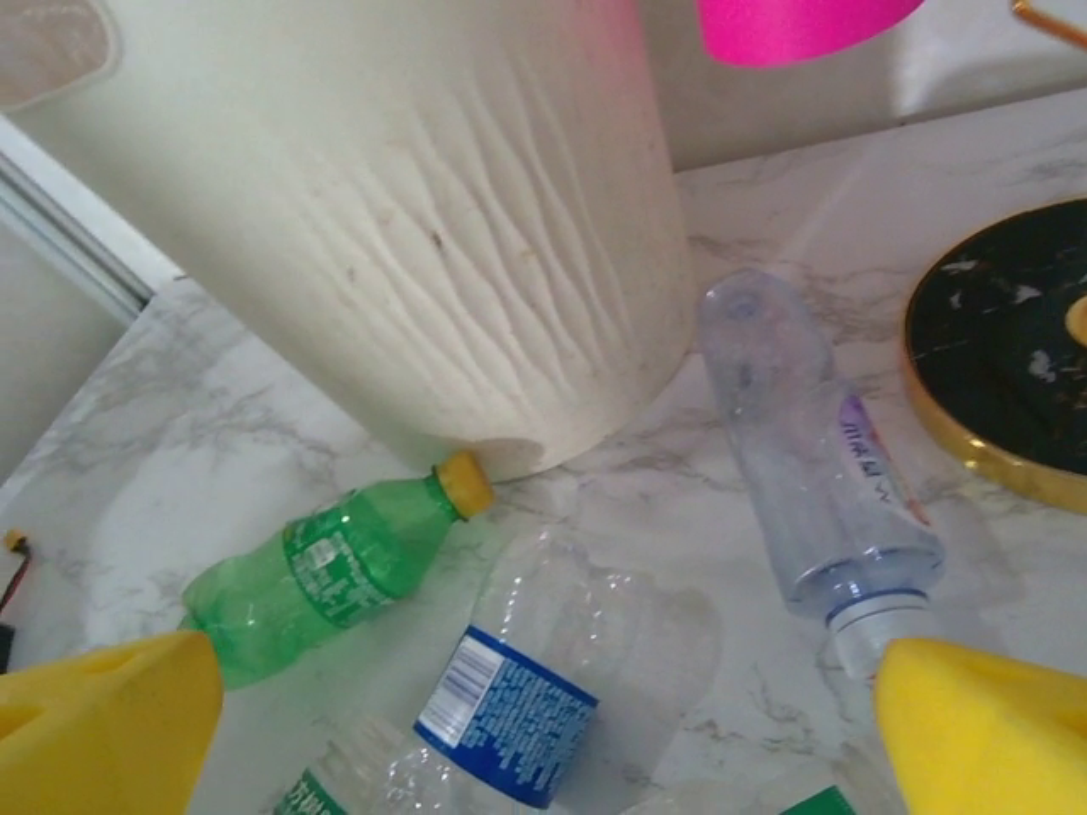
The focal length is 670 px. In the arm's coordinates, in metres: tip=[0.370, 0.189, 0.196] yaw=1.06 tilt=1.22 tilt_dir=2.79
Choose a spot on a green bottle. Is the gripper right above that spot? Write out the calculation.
Green bottle: pixel (321, 569)
Going straight down, the gripper lands: below the picture
Gap right in the picture ≈ -0.162 m
Gap up in the picture ≈ 0.115 m
Picture right, in the arm's axes = (cos(yaw), sin(yaw)) = (cos(1.06), sin(1.06)) = (0.489, 0.872)
Picture up, in the arm's axes = (-sin(yaw), cos(yaw)) = (-0.872, 0.489)
Move = gap right · picture right + gap up · picture up = -0.162 · (0.489, 0.872) + 0.115 · (-0.872, 0.489) = (-0.179, -0.085) m
New position = tip + move = (0.370, 0.189) + (-0.179, -0.085) = (0.191, 0.104) m
Length of the move = √((-0.179)² + (-0.085)²) = 0.198 m
Lined up (within 0.02 m)? 0.198 ≥ 0.02, so no
